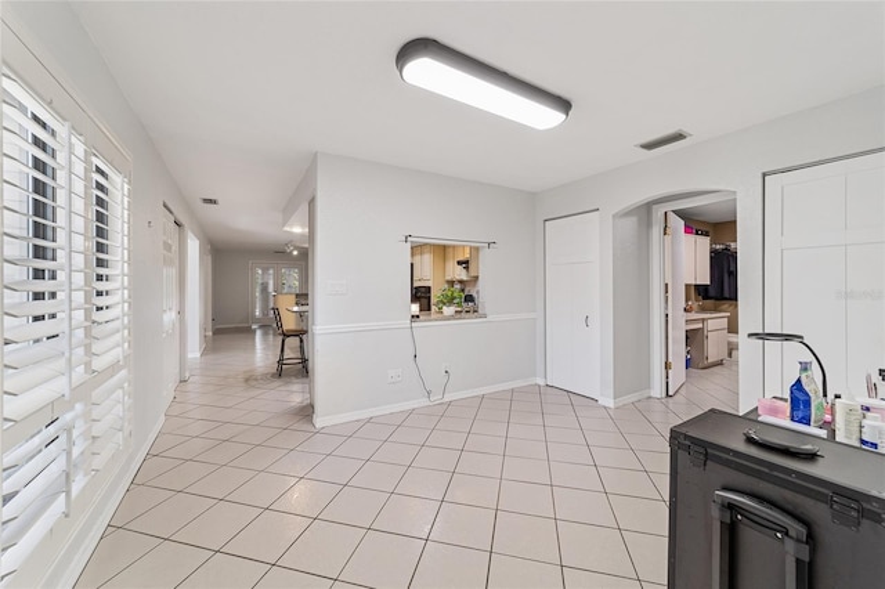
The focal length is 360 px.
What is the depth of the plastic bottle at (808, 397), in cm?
135.4
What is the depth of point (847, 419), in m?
1.220
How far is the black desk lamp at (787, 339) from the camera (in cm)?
144.7
